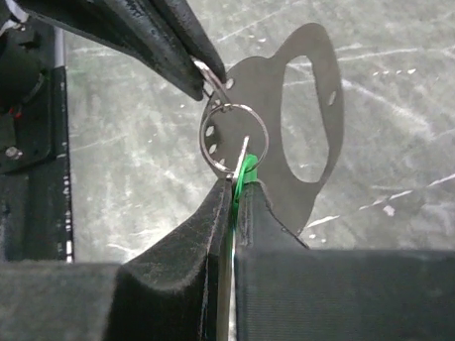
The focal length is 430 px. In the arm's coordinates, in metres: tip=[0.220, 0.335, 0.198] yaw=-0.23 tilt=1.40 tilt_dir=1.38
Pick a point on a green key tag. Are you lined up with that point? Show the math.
Green key tag: at (247, 167)
Spot straight below the gripper: (305, 292)
Gap right in the image ≈ 0.004 m
Gap up in the image ≈ 0.003 m
Image right, in the arm's axes = (cos(yaw), sin(yaw)) = (cos(-0.23), sin(-0.23)) = (0.974, -0.228)
Image up, in the arm's axes = (-sin(yaw), cos(yaw)) = (0.228, 0.974)
Move = gap right × image right + gap up × image up = 0.004 × (0.974, -0.228) + 0.003 × (0.228, 0.974) = (0.005, 0.002) m
Target = tip + move = (0.220, 0.335) + (0.005, 0.002) = (0.225, 0.337) m
Length of the move = √(0.005² + 0.002²) = 0.005 m
Lined up (within 0.02 m)? 0.005 < 0.02, so yes
